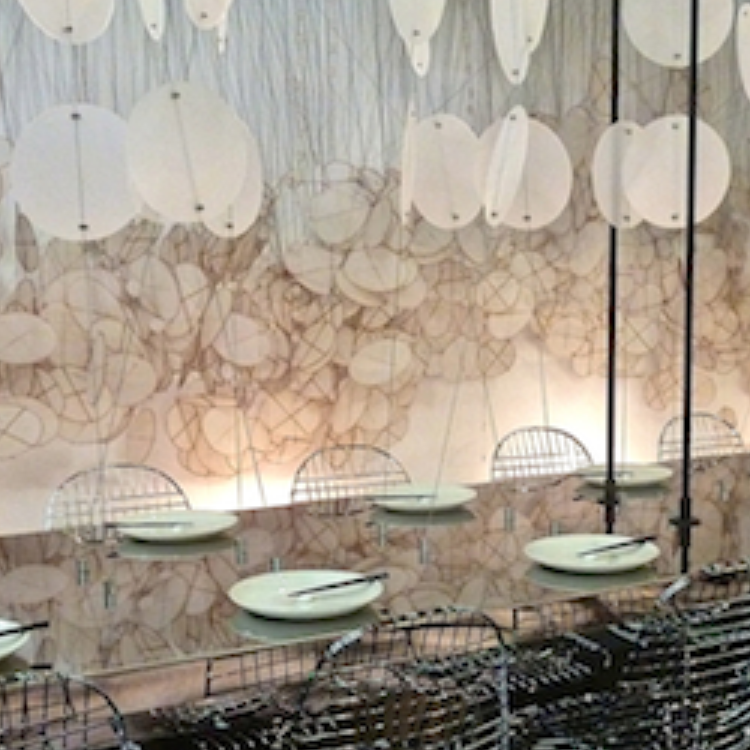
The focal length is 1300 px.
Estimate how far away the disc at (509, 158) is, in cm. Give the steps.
Endpoints: (515, 106), (495, 226)
Real span ≈ 25.2 cm
Span in pixels = √((515 - 495)² + (226 - 106)²) = 122 px
Distance from the camera = focal length · real span / span in pixels = 1300 · 25.2 / 122 = 268.5 cm
